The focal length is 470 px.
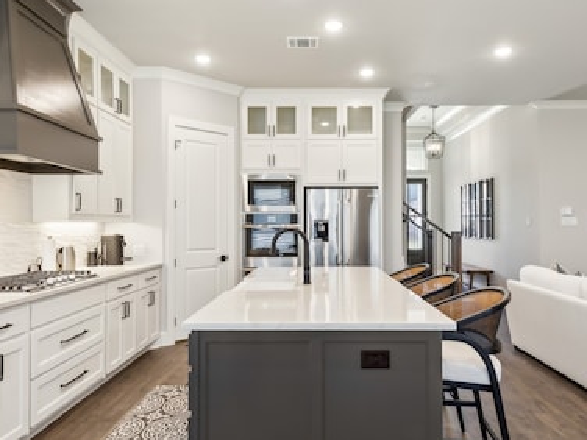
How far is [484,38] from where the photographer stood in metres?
3.92

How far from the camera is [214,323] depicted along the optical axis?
1768mm

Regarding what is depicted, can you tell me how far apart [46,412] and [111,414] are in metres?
0.52

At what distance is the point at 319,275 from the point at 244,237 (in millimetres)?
2195

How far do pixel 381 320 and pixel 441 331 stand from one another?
0.24 metres

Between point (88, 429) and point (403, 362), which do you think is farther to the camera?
point (88, 429)

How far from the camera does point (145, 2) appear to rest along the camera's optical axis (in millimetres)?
3352

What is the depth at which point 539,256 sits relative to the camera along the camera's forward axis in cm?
617

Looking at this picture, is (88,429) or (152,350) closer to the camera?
(88,429)

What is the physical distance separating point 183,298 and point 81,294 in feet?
5.69

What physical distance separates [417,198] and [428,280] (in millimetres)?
8275

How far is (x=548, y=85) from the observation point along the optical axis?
5286 mm

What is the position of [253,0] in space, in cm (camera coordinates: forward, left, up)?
(327, 27, 151)

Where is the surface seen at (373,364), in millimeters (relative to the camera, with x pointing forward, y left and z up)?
(1840, -317, -564)

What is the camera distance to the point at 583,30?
3.72 metres

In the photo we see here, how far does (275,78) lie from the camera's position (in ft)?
16.6

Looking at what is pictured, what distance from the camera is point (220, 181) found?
17.1ft

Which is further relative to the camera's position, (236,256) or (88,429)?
(236,256)

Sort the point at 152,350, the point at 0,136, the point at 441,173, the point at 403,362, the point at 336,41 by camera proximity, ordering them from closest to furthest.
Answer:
the point at 403,362, the point at 0,136, the point at 336,41, the point at 152,350, the point at 441,173

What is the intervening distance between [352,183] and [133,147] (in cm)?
235

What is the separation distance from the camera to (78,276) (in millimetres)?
3329

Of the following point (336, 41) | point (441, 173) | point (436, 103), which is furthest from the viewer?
point (441, 173)

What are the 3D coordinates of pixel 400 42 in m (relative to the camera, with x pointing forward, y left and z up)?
(4.00, -0.92, 1.51)
